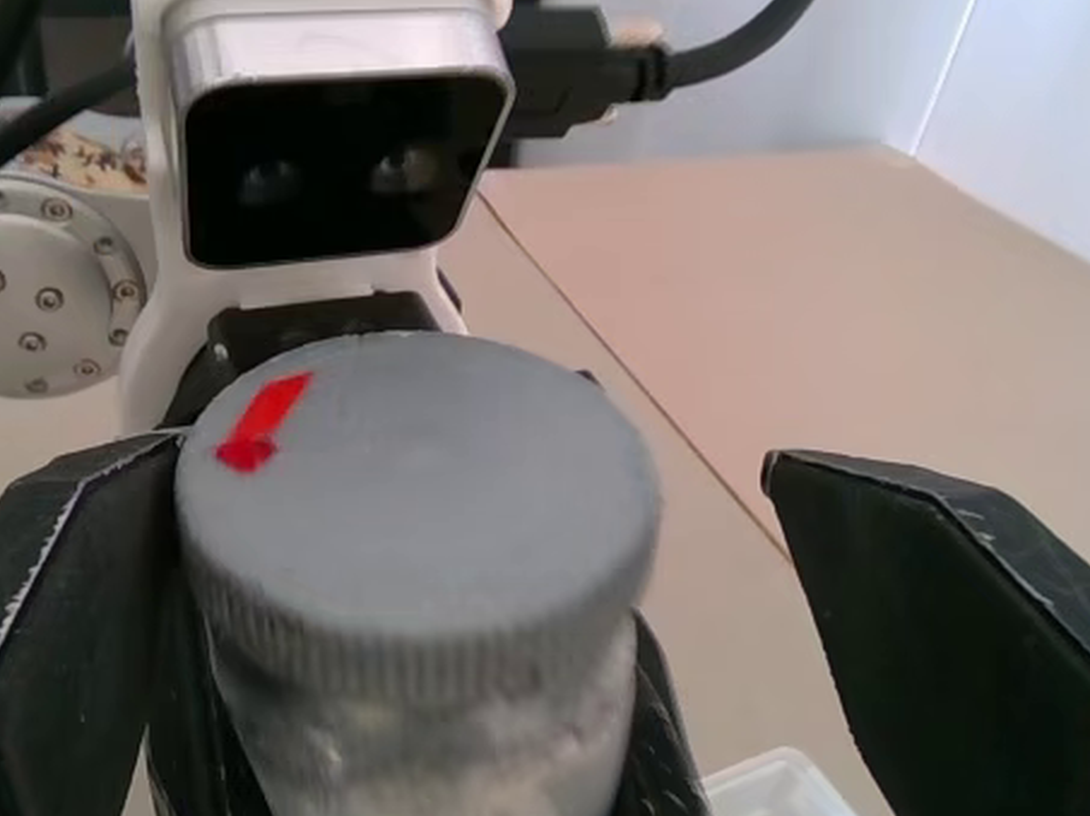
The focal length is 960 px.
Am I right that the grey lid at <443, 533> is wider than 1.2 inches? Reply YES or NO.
YES

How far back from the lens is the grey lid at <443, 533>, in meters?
about 0.080 meters

